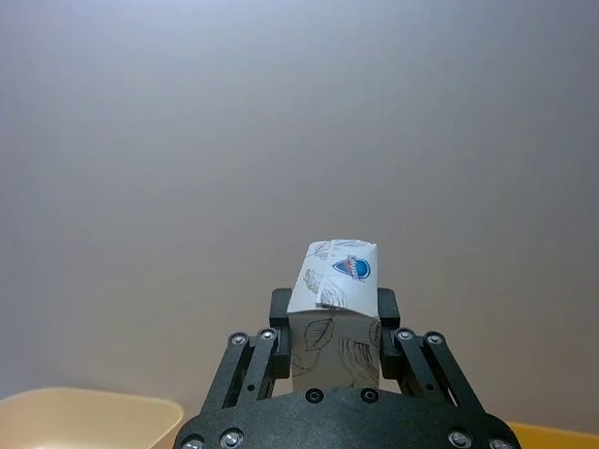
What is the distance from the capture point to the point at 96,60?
54.6cm

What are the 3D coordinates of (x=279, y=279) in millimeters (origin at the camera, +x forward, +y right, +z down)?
(466, -22, 63)

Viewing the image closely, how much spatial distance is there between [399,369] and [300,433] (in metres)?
0.053

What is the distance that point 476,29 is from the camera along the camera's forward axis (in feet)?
1.315

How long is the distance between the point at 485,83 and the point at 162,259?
419 millimetres

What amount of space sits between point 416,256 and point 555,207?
5.43 inches

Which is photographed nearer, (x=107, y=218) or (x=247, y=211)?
(x=247, y=211)

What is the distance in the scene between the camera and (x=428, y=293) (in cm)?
41.6

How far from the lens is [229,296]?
19.16 inches

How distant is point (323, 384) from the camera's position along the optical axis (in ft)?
0.531

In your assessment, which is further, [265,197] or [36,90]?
[36,90]

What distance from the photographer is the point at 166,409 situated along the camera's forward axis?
503mm

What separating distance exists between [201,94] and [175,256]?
0.201 metres

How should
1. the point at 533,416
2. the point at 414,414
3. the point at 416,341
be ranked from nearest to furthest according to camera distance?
the point at 414,414, the point at 416,341, the point at 533,416

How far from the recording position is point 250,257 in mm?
477

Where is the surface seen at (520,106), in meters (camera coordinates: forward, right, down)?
(0.388, 0.216, -0.116)

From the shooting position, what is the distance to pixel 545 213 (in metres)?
0.382

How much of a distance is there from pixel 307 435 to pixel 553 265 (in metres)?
0.361

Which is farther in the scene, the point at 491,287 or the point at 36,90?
the point at 36,90

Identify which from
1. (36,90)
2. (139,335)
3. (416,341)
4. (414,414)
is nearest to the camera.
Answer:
(414,414)

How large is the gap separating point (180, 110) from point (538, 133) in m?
0.401

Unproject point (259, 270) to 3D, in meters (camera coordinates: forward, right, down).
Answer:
(0.474, -0.047, 0.053)

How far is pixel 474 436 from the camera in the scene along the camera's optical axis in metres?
0.108
